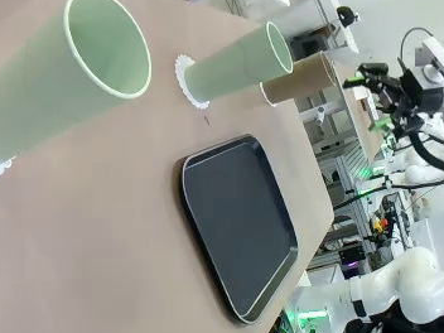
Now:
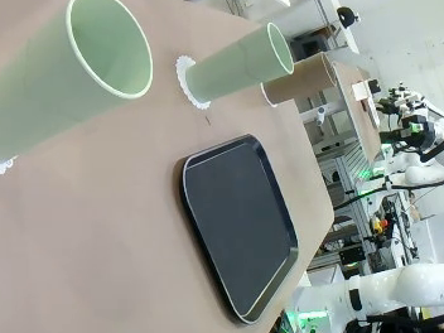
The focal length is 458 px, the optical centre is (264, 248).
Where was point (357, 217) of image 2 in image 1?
[357, 217]
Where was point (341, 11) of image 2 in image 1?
[340, 11]
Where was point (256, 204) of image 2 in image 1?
[256, 204]
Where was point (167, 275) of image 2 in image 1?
[166, 275]
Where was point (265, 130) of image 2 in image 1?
[264, 130]
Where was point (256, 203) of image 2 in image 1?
[256, 203]
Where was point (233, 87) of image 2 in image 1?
[233, 87]
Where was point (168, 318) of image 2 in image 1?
[167, 318]
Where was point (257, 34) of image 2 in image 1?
[257, 34]
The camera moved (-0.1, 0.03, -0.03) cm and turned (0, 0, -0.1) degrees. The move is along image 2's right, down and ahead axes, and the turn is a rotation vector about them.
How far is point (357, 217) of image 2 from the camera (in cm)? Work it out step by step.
Same point in image 1: (357, 217)
Lens distortion: small
With the camera's turn undone = (357, 217) rotated by (0, 0, 0.1) degrees = (357, 217)
Parallax in x = 357 − 357 = 0 px, too small to triangulate
Depth ≈ 275.8 cm
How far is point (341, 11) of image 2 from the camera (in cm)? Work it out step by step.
Same point in image 1: (340, 11)
Lens distortion: too large to triangulate
Depth ≈ 366.6 cm
